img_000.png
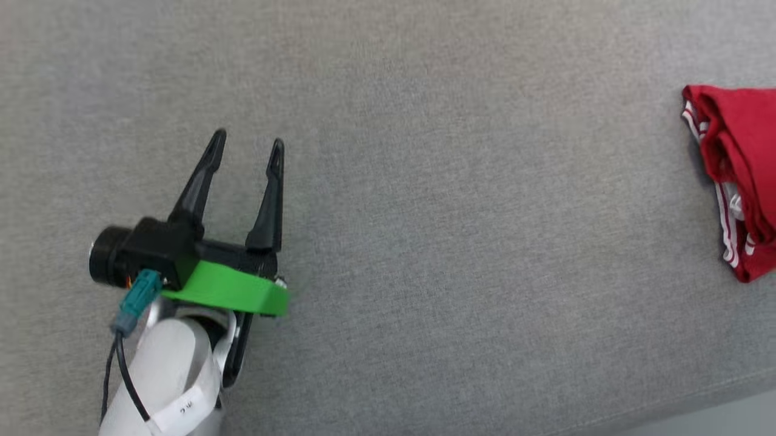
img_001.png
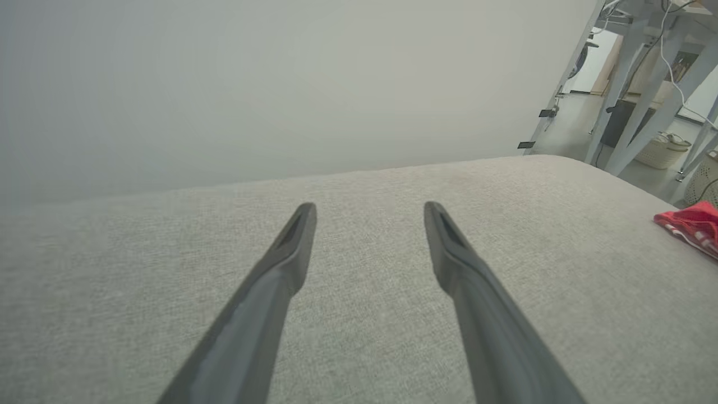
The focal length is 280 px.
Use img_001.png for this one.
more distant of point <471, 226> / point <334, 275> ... point <471, 226>
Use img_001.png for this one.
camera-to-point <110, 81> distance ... 37.0 centimetres
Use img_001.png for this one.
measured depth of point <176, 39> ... 37.2 centimetres
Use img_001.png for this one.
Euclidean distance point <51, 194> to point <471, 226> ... 63.3 centimetres
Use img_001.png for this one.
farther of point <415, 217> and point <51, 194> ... point <51, 194>
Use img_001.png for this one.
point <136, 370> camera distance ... 13.0 centimetres
